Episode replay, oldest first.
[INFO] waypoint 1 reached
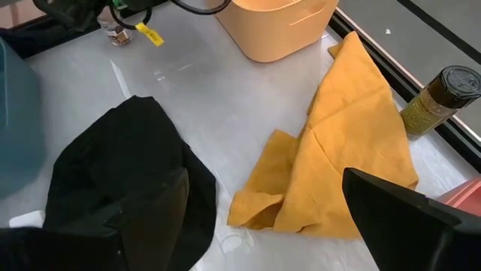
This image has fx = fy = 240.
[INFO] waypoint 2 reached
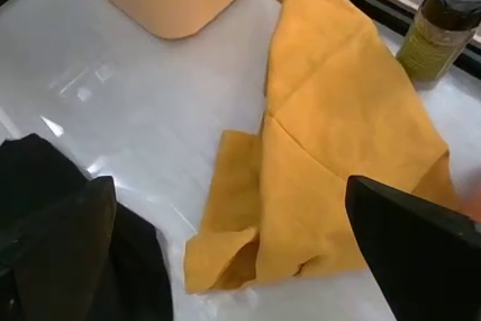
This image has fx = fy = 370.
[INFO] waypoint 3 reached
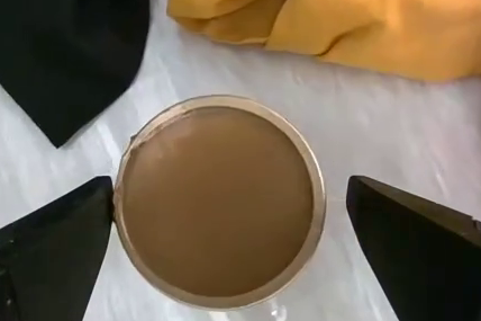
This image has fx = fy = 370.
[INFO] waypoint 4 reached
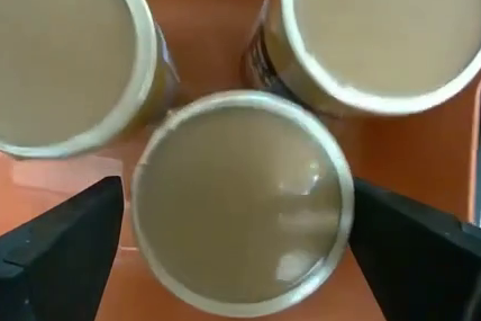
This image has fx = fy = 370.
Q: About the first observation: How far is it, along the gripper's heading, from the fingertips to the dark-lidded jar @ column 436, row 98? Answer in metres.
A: 0.173
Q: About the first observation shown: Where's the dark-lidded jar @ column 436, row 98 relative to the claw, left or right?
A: right
